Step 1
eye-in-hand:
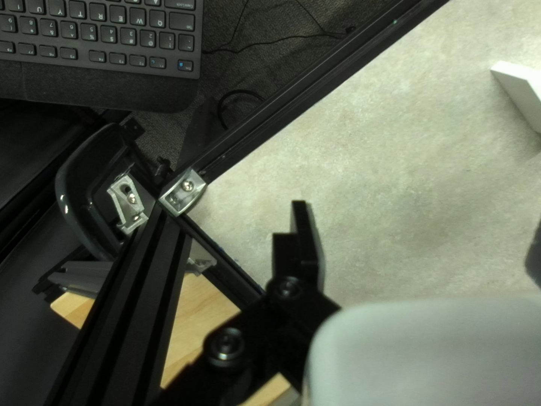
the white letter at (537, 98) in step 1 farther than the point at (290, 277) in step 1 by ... 14.6 cm.
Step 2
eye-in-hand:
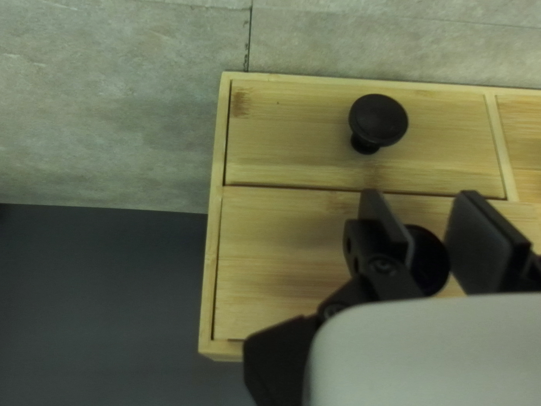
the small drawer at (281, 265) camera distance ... 18.3 cm.
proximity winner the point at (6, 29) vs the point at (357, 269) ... The point at (357, 269).
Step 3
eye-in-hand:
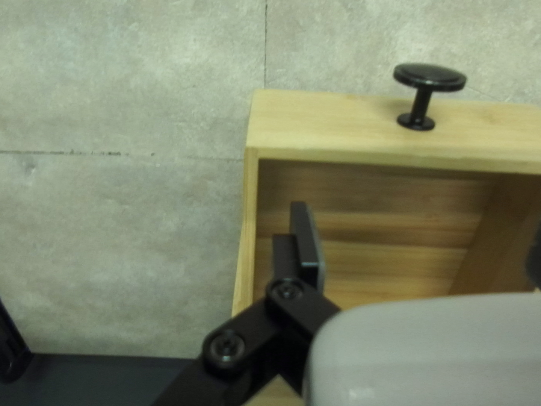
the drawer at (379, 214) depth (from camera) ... 26.1 cm.
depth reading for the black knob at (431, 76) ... 17.0 cm.
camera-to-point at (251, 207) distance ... 18.3 cm.
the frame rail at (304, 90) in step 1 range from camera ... 28.4 cm.
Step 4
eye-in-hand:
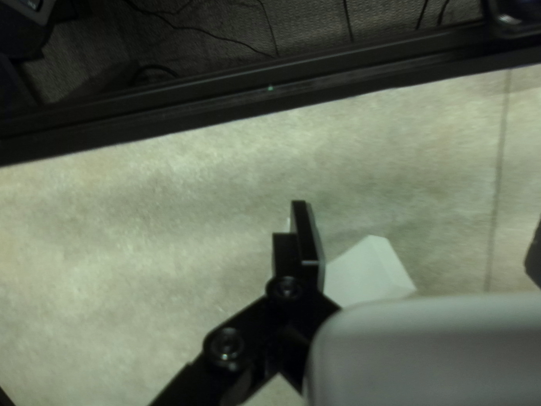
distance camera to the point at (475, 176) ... 20.2 cm.
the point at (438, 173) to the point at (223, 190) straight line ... 10.6 cm.
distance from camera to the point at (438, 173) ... 20.0 cm.
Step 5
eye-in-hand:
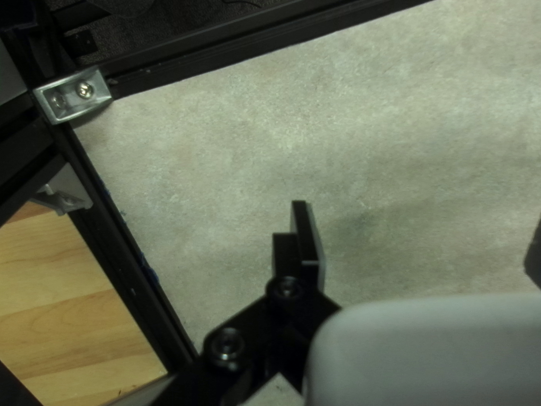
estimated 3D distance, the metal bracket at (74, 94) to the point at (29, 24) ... 13.4 cm.
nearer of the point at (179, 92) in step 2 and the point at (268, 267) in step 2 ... The point at (268, 267) in step 2.
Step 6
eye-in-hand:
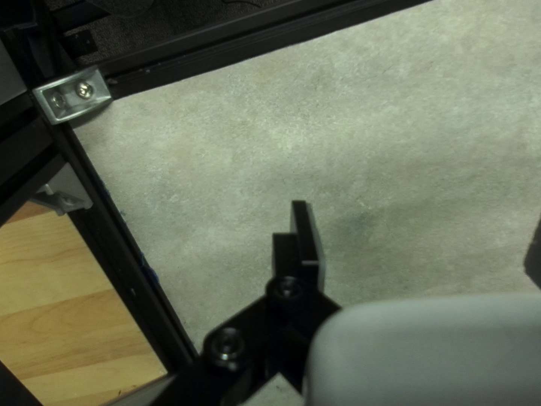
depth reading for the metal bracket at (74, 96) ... 21.1 cm.
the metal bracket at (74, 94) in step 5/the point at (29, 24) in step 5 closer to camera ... The metal bracket at (74, 94) in step 5.
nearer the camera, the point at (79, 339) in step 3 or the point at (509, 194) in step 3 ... The point at (509, 194) in step 3.
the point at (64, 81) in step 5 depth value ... 20.5 cm.
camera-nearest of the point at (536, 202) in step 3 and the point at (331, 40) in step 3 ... The point at (536, 202) in step 3.
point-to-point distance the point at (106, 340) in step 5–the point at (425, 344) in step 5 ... 30.5 cm.
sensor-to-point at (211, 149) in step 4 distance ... 18.5 cm.
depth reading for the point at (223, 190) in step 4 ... 19.6 cm.
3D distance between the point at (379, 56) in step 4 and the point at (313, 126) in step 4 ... 4.0 cm.
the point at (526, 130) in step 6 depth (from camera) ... 24.2 cm.
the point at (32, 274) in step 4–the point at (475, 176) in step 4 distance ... 23.5 cm.
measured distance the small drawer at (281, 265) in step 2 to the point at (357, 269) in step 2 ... 5.3 cm.
